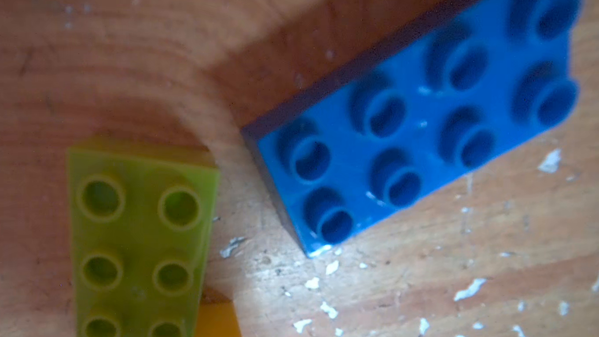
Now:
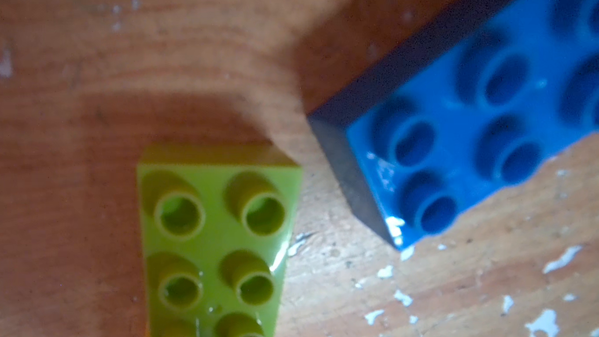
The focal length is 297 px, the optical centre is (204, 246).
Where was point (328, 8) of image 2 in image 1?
[259, 37]
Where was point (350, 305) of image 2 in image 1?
[281, 311]
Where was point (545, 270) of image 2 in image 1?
[456, 298]
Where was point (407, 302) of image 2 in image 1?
[332, 314]
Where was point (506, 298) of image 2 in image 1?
[422, 320]
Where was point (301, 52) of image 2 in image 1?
[235, 72]
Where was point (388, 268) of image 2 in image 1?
[315, 279]
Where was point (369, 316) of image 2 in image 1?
[297, 325]
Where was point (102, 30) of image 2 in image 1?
[54, 26]
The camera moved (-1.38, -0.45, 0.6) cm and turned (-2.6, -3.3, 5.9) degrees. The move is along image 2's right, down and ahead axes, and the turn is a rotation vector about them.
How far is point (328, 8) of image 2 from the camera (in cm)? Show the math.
Same point in image 1: (259, 37)
Lens distortion: small, but non-square pixels can throw off triangulation
Estimated depth ~ 6.2 cm
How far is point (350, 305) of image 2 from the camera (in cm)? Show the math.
Same point in image 1: (281, 311)
Lens distortion: small
With the camera's turn undone = (281, 311) rotated by (2.6, 3.3, -5.9) degrees = (304, 289)
Disparity in x = 304 - 350 = -46 px
Pixels from centre = 304 - 204 = 100 px
Depth = (focal length * move right - pixels from centre * move ahead) / disparity = (297 * (-1.38) - 100 * 0.6) / (-46) = (-409.86 - 60) / (-46) = -469.86 / (-46) = 10.2 cm
